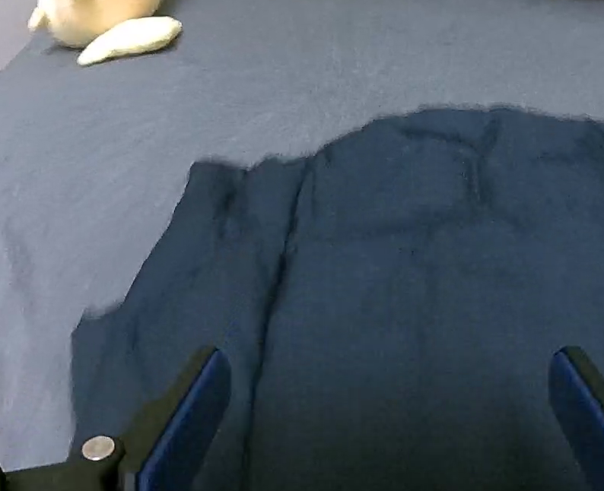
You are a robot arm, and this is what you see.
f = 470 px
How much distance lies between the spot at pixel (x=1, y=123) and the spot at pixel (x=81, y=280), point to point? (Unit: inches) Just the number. 10.5
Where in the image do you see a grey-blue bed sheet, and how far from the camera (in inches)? (x=309, y=71), 15.5 in
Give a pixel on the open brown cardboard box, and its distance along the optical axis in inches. No open brown cardboard box in this image
